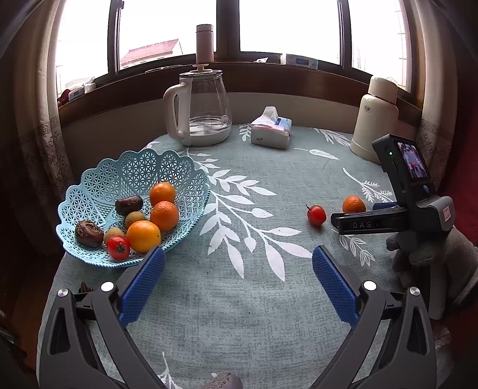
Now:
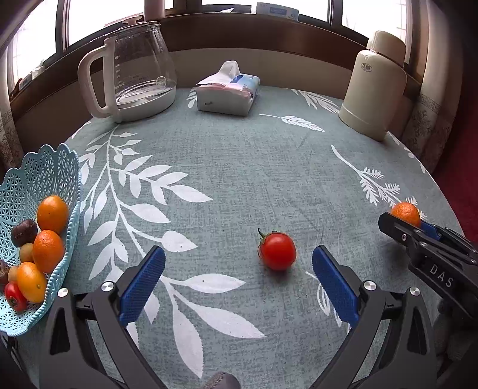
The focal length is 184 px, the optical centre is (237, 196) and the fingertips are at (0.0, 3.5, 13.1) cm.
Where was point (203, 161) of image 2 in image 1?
[266, 175]
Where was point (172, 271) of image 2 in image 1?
[261, 226]
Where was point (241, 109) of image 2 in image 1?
[282, 144]
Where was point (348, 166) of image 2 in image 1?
[353, 180]
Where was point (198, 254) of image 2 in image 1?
[274, 218]
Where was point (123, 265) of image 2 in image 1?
[228, 224]
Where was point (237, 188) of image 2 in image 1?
[289, 189]
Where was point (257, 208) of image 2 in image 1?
[302, 199]
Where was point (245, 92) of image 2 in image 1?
[285, 132]
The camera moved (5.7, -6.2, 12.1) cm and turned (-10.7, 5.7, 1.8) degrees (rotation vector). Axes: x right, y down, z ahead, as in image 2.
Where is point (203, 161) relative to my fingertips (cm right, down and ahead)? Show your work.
Same point in image 1: (266, 175)
Lens distortion: small
With the camera's turn undone = (266, 175) rotated by (10.7, -5.7, -1.8) degrees = (247, 139)
Disparity in x = 247 - 203 = 44 px
Pixels from centre = 247 - 237 = 10 px
Depth = (focal length * move right - pixels from centre * move ahead) / disparity = (184 * 5.7 - 10 * 12.1) / 44 = (1048.8 - 121) / 44 = 927.8 / 44 = 21.1 cm
Right of the camera = (x - centre x) * depth / focal length = (203 - 237) * 21.1 / 184 = -3.9 cm
Down from the camera = (y - centre y) * depth / focal length = (161 - 196) * 21.1 / 184 = -4.0 cm
From the fingertips = (right, down, depth) - fingertips = (-3.9, -4.0, 21.1) - (0.0, 3.5, 13.1) = (-3.9, -7.5, 8.0) cm
Would closing now pinch that exact spot? no
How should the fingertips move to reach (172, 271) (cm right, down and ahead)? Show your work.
Same point in image 1: (261, 226)
Lens distortion: too large to triangulate
Depth ~ 12.3 cm
Right of the camera ~ -4.9 cm
Down from the camera ~ 5.6 cm
From the fingertips = (right, down, depth) - fingertips = (-4.9, 5.6, 12.3) - (0.0, 3.5, 13.1) = (-4.9, 2.1, -0.8) cm
Would closing now pinch that exact spot? no
